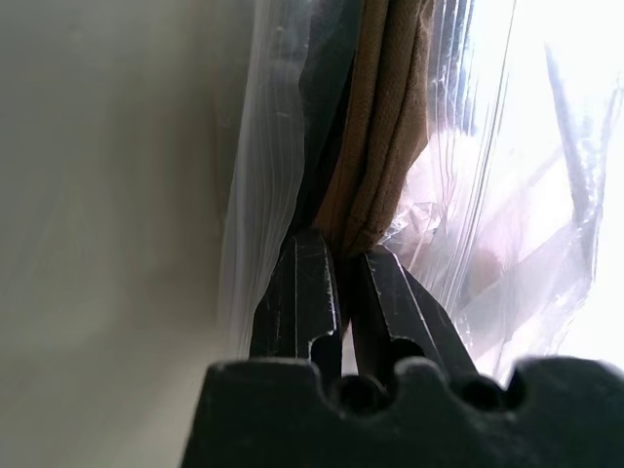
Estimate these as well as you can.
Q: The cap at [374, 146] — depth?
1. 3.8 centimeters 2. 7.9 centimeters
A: 2
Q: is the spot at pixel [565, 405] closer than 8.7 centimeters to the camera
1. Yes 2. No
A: 1
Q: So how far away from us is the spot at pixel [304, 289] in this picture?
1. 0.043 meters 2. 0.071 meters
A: 2
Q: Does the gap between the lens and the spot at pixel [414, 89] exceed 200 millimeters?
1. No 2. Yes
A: 1
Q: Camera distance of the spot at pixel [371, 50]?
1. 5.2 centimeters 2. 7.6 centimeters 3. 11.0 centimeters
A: 2
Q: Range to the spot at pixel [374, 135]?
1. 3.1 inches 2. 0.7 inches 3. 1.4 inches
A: 1
